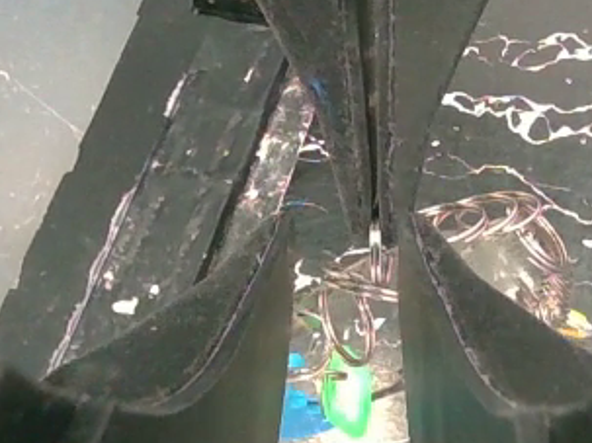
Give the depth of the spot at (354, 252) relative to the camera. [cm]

43.9 cm.

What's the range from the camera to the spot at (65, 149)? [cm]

52.8 cm.

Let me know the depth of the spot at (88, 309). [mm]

482 mm.

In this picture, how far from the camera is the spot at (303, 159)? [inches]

18.6 in.

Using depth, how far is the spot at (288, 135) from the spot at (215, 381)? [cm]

41.4 cm.

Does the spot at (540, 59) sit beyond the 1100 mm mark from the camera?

No.

